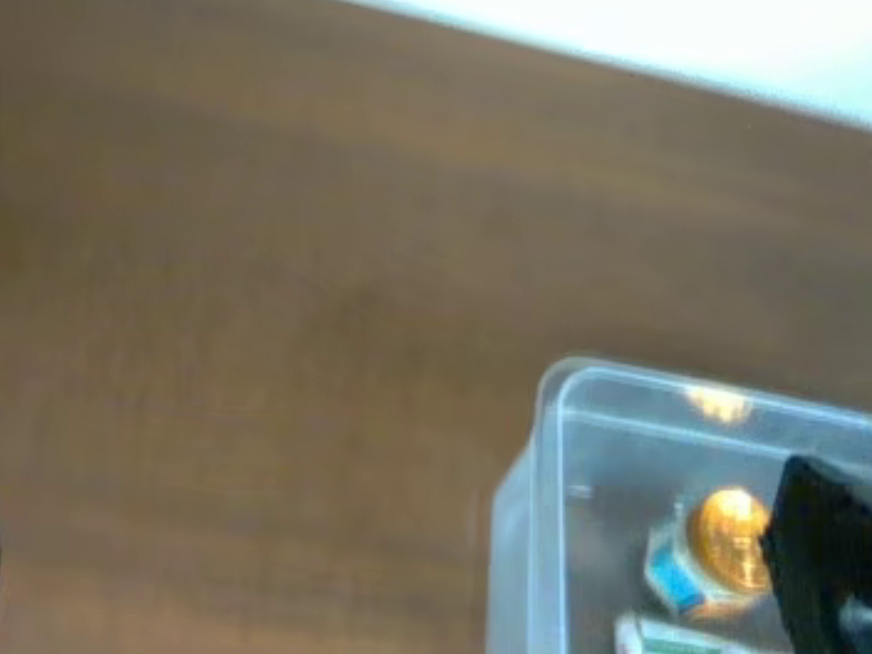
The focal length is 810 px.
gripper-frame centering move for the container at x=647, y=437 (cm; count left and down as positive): (-11.0, 16.0)
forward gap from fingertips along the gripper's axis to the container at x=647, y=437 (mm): 195
